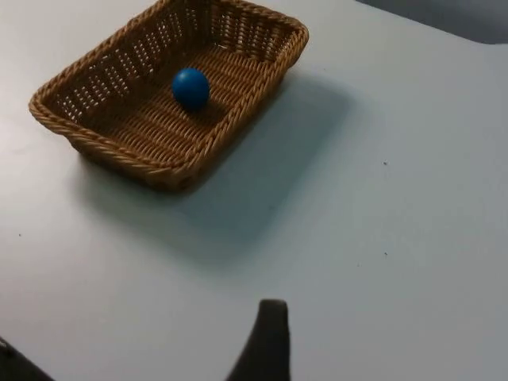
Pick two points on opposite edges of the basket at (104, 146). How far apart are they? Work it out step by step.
Actual span ≈ 18.8 cm
Opposite edges: (120, 28), (241, 134)
Span in the image = sqrt((241 - 120)^2 + (134 - 28)^2) = 161 px
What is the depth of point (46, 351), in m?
0.392
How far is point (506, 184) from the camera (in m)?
0.528
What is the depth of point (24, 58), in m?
0.640
